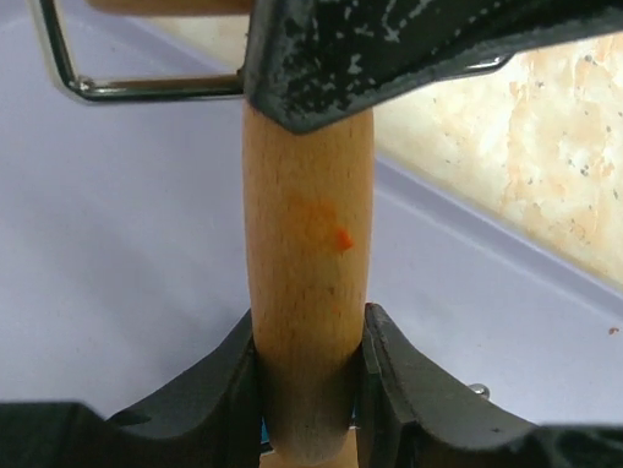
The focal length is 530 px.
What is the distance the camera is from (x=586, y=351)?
210 mm

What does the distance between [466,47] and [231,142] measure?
140 millimetres

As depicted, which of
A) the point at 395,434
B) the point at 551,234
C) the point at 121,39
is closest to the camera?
the point at 395,434

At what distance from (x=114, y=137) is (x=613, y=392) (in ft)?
0.709

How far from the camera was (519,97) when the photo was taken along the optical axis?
0.735 feet

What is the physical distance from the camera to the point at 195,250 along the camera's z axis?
18.5 cm

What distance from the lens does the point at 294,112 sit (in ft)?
0.232

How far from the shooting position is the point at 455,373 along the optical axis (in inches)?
7.79

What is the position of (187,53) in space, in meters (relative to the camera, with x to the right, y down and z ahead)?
(-0.045, -0.065, 0.194)

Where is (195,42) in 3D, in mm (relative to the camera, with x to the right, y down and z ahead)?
(-43, -71, 198)

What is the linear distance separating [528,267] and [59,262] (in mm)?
174

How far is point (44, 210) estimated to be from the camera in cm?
17.6

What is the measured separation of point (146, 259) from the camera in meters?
0.181

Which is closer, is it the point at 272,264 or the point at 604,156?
the point at 272,264

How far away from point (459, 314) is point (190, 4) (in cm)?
16.7

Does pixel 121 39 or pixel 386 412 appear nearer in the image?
pixel 386 412

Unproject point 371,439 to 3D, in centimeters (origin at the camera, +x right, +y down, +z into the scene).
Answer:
(1.2, 4.1, 10.4)

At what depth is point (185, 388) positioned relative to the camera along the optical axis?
0.287 ft

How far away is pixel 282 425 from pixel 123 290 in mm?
88

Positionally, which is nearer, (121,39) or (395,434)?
(395,434)

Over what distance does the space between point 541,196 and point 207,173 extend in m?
0.136

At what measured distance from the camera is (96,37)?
0.189 m

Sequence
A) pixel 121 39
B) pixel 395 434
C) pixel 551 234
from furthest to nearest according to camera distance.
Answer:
pixel 551 234
pixel 121 39
pixel 395 434
